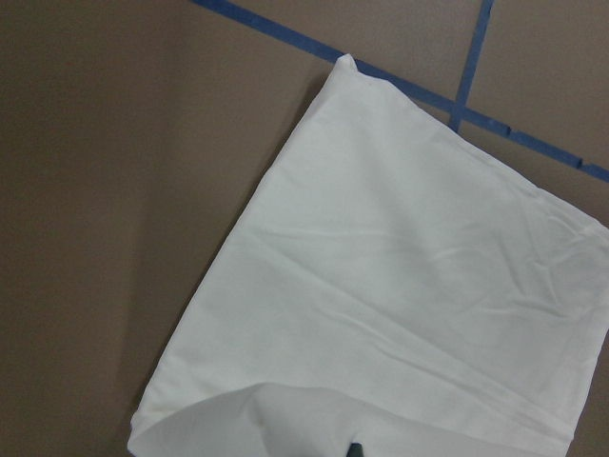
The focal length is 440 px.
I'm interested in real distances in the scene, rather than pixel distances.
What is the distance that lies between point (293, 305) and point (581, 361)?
263 mm

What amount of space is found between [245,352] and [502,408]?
220 millimetres

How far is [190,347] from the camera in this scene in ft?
0.950

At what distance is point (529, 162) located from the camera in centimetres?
35.5

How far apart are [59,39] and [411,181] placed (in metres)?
0.246

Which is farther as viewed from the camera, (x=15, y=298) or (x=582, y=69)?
(x=582, y=69)

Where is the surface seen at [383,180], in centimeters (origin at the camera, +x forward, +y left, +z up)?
(32.0, -5.6, 3.7)

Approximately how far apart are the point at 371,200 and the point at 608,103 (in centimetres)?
23.3

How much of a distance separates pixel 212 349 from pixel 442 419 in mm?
188

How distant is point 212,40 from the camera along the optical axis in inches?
11.23

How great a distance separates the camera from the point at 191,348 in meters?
0.290

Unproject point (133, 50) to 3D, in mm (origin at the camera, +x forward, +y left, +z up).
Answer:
(273, 106, 111)

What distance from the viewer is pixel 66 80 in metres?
0.265

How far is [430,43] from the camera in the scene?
1.072 feet

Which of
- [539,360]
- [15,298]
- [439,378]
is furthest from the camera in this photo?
[539,360]

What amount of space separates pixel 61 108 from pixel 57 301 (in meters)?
0.117

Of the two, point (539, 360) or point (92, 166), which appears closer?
point (92, 166)

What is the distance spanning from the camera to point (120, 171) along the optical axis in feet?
0.903

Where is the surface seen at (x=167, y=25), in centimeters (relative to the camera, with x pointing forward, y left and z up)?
(27.8, 8.6, 12.9)

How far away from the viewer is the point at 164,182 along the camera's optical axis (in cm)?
28.2

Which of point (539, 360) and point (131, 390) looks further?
point (539, 360)

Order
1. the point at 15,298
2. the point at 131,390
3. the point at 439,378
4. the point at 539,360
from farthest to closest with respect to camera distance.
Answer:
the point at 539,360 → the point at 439,378 → the point at 131,390 → the point at 15,298

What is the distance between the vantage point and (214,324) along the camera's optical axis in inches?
11.56
